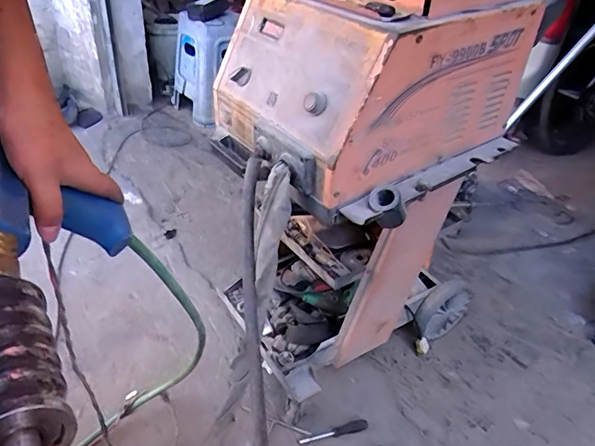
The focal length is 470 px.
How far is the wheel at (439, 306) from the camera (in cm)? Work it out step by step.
Endpoints: (464, 283), (420, 336)
Real size: about 18.7 cm
Size in the image = sqrt((464 - 420)^2 + (336 - 283)^2) = 69 px
Distance from the camera = focal length * real size / size in the image = 470 * 18.7 / 69 = 127.4 cm
